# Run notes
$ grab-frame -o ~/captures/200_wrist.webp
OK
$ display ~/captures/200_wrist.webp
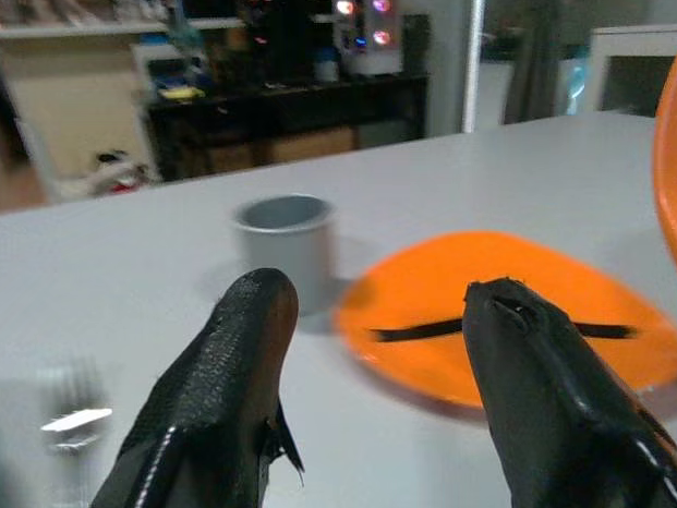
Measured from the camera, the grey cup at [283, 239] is 327 millimetres away.
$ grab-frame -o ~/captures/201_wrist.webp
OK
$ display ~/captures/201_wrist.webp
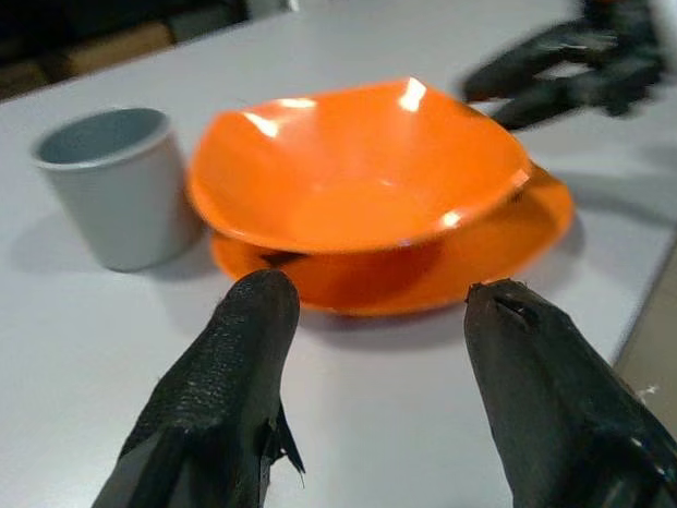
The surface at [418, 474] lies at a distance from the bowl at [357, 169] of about 214 millimetres.
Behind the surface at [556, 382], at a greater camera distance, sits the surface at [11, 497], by 124 millimetres.
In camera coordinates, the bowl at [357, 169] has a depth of 327 millimetres.
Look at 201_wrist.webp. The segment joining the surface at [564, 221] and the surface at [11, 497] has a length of 307 millimetres.
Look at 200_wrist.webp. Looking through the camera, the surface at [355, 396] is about 281 millimetres away.
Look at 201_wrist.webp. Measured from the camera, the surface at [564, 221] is 262 millimetres away.
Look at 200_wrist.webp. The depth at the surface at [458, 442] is 245 millimetres.
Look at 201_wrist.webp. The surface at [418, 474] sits 175 millimetres from the camera.
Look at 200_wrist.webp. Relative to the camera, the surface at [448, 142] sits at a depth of 893 millimetres.
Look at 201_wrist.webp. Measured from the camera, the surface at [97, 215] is 256 millimetres away.
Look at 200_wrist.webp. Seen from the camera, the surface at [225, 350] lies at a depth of 67 millimetres.
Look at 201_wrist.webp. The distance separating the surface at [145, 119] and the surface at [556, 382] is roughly 293 millimetres.
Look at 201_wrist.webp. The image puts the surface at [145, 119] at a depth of 288 millimetres.
